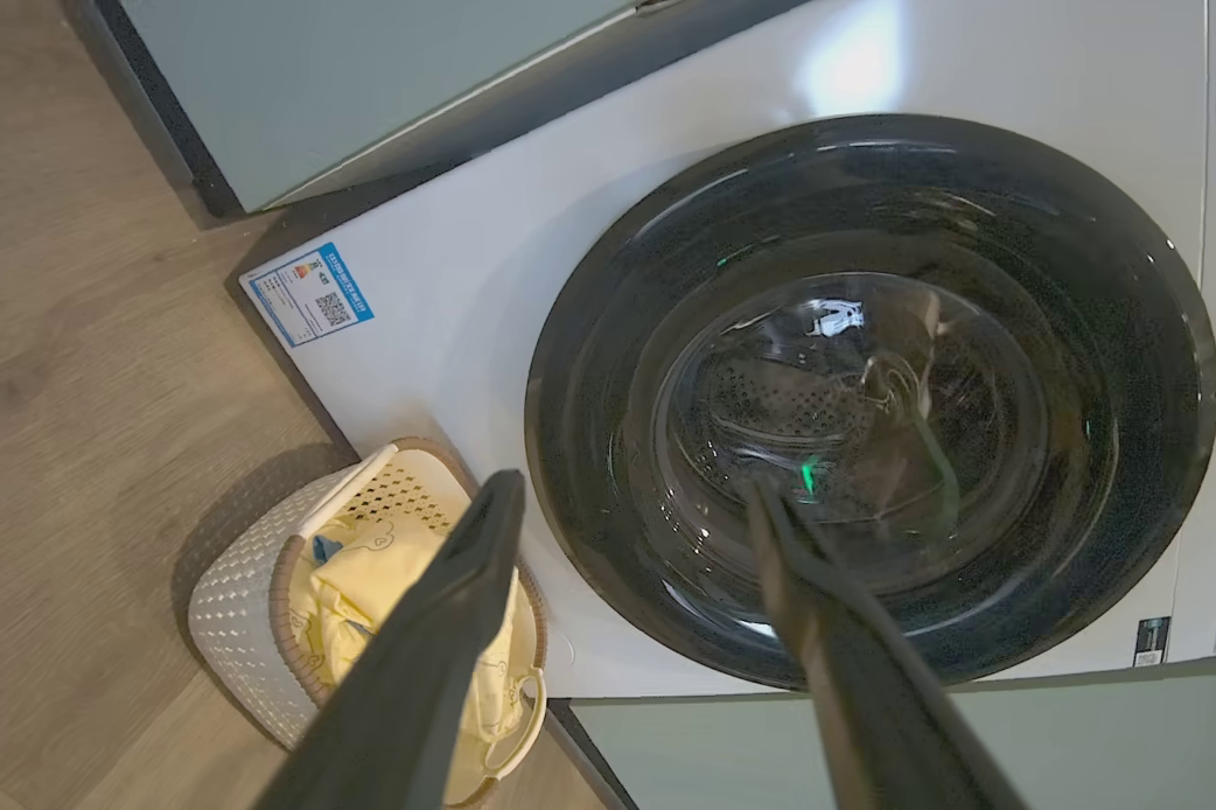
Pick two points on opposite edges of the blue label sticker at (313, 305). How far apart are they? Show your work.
Real size ≈ 7.0 cm
Edge pixels: (291, 259), (327, 334)
Apparent size = √((327 − 291)² + (334 − 259)²) = 83 px
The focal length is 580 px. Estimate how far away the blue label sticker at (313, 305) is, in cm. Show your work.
Distance = focal length × real size ÷ apparent size = 580 × 7.0 ÷ 83 = 48.9 cm
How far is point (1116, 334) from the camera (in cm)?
35.0
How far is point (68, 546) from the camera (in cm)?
38.8
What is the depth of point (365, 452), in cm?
58.9
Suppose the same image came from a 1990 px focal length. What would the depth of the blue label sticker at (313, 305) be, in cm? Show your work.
Distance = focal length × real size ÷ apparent size = 1990 × 7.0 ÷ 83 = 167.8 cm
